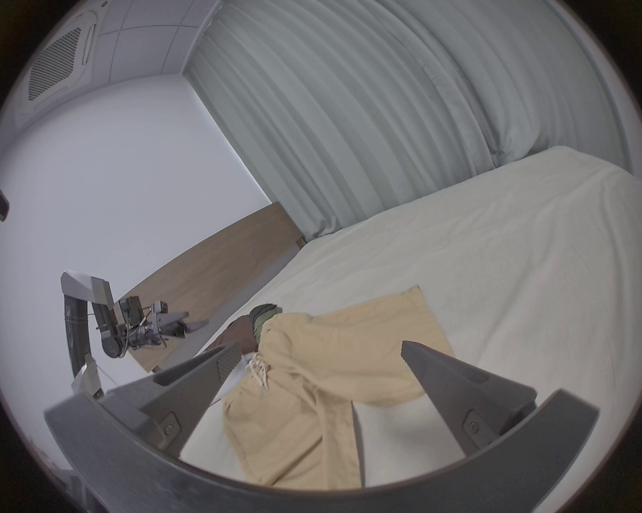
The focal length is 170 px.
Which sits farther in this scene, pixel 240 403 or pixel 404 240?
pixel 404 240

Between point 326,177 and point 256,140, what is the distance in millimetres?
678

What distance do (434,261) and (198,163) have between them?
164.8 centimetres

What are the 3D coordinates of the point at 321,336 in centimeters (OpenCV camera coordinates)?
(0.4, 17.9, 37.1)

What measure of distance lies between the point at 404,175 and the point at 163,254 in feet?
5.14

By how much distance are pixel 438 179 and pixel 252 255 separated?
4.325 feet

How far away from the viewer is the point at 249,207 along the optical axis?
53.83 inches

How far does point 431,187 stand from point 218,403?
1358mm

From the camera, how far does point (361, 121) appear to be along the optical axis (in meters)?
0.85

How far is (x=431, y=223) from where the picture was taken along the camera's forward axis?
578mm

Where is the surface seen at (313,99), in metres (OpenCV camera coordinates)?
(-0.040, -1.038, 0.888)

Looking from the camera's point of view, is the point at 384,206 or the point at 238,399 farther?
the point at 384,206

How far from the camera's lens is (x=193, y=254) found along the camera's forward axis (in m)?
0.94

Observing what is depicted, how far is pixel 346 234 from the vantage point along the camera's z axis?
1106mm

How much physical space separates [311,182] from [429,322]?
4.126 feet

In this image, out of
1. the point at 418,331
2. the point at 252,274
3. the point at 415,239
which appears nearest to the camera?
the point at 418,331

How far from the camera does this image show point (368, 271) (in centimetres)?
55.6

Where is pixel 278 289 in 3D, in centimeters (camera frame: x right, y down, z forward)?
(-22.4, 17.0, 90.5)

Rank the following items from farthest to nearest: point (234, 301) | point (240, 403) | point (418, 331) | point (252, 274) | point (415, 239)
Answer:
point (252, 274) > point (234, 301) > point (415, 239) > point (240, 403) > point (418, 331)

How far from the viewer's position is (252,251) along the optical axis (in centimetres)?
121.6

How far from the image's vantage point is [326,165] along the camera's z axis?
3.774 ft

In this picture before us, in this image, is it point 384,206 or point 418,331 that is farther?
point 384,206

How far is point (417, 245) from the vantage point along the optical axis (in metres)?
0.51
